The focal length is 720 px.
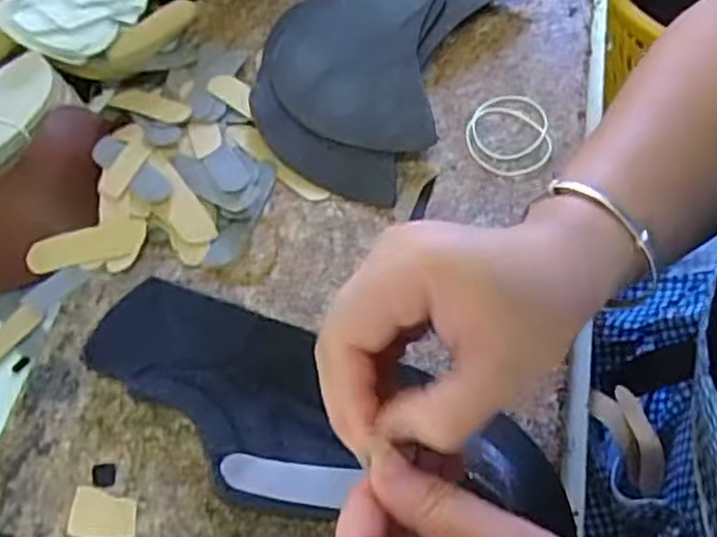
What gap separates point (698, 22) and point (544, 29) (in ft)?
0.49

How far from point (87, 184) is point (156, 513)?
0.24 meters

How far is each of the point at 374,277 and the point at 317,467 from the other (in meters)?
0.14

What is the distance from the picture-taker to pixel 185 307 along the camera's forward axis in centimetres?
41.9

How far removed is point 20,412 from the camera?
1.369 feet

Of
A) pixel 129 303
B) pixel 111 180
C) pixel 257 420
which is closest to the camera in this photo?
pixel 257 420

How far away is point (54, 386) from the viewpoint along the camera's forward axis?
16.56 inches

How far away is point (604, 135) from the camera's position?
32.4 centimetres

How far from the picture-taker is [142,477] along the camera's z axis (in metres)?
0.38

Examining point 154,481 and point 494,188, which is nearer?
point 154,481

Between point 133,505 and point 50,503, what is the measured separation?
0.04m

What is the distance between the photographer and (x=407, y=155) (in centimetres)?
44.8

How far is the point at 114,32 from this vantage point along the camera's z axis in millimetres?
531

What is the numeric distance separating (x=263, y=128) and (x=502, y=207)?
166 millimetres

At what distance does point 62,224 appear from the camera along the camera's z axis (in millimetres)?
500

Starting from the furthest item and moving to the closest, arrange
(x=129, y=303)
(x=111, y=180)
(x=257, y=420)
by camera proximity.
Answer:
1. (x=111, y=180)
2. (x=129, y=303)
3. (x=257, y=420)

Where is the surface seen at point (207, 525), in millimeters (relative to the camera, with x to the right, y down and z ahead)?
(-72, 124, 365)

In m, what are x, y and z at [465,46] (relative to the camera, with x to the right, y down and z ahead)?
(0.074, -0.154, 0.490)

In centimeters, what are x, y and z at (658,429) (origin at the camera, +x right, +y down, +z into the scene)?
(18.7, 10.0, 43.4)

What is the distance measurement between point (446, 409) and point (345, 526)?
0.05m

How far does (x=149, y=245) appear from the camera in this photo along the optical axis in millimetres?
455

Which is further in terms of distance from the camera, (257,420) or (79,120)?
(79,120)
